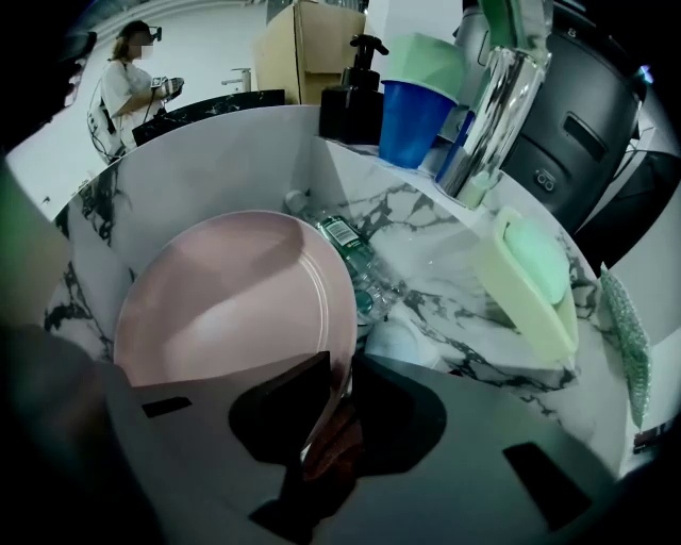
Q1. How far apart are the spot at pixel <438, 326> and the plastic bottle at <358, 256> in real space, point to point (centimeters)? A rough figure will do.
A1. 12 cm.

Q2. How far is the plastic bottle at <358, 256> from me, looking through this camera (centimeters)? A rough figure will do.
A2. 16 cm.

Q3. how far apart the spot at pixel <417, 261> and the spot at pixel <298, 185>
Measure in centimeters. A rough figure will do.
A3. 22 cm.

Q4. Which is closer: the spot at pixel <219, 295>, the spot at pixel <298, 185>?
A4. The spot at pixel <219, 295>.

Q5. Depth reading at the spot at pixel <417, 261> (centimeters)? A rough figure will do.
A5. 15 cm.

Q6. Compute the depth of the spot at pixel <438, 326> in camera coordinates. Measure in centimeters. A rough figure will do.
A6. 15 cm.

Q7. From this vantage point, how far off is the spot at pixel <291, 185> (centimeters)? A rough figure will do.
A7. 23 cm.

Q8. Depth reading at the spot at pixel <214, 153> (centimeters)? A rough figure will do.
A8. 13 cm.

